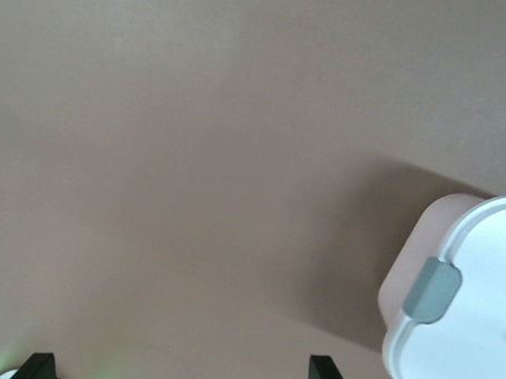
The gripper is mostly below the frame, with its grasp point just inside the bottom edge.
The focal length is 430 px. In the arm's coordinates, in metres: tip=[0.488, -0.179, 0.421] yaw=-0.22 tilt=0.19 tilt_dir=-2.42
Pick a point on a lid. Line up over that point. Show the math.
Lid: pixel (473, 344)
Spot straight below the gripper: (237, 184)
Gap right in the image ≈ 0.247 m
Gap up in the image ≈ -0.135 m
Image right, in the arm's axes = (cos(yaw), sin(yaw)) = (cos(-0.22), sin(-0.22)) = (0.976, -0.218)
Image up, in the arm's axes = (-sin(yaw), cos(yaw)) = (0.218, 0.976)
Move = gap right × image right + gap up × image up = 0.247 × (0.976, -0.218) + (-0.135) × (0.218, 0.976) = (0.212, -0.186) m
Target = tip + move = (0.488, -0.179) + (0.212, -0.186) = (0.700, -0.365) m
Length of the move = √(0.212² + (-0.186)²) = 0.282 m
Lined up before the move (within 0.02 m)? 0.282 ≥ 0.02, so no
